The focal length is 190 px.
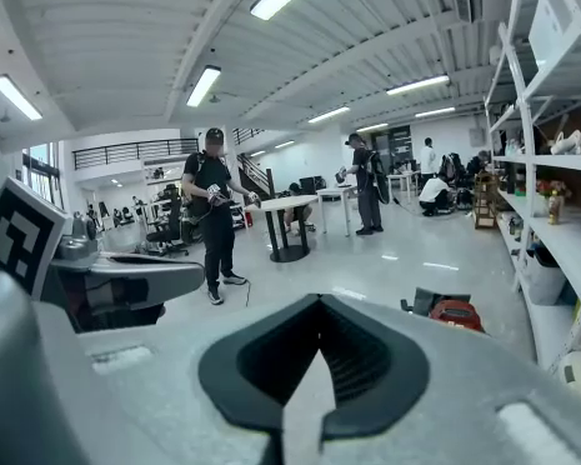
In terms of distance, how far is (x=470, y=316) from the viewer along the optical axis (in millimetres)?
511

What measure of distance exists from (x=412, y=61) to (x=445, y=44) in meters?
0.721

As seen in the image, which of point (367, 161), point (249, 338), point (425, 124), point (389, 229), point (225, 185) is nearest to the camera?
point (249, 338)

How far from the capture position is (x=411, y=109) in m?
3.624

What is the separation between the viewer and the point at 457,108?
3130mm

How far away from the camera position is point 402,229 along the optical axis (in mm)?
2598

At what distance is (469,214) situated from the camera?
241.0 cm

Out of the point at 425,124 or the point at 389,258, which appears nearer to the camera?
the point at 389,258

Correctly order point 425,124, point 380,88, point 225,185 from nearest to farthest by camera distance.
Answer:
point 225,185 < point 380,88 < point 425,124

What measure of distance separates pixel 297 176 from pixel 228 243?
334.8cm

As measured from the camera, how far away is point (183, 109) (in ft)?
10.524

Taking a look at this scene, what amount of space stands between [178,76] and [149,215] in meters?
2.527

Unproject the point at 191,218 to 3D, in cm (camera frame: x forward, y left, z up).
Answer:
(185.9, 100.4, 12.3)

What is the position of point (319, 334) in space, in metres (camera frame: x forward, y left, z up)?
(0.109, -0.016, -0.062)

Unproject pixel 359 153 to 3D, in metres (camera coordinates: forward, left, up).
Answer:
(2.462, -0.988, 1.148)

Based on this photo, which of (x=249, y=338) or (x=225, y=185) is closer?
(x=249, y=338)

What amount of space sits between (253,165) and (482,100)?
6764 millimetres

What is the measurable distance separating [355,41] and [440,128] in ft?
11.789

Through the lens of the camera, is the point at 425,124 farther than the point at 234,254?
Yes

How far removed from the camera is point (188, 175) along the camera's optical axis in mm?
1652

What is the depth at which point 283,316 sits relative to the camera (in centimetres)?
9.0

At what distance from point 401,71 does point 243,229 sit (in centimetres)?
479.6

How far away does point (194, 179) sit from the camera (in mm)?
1694
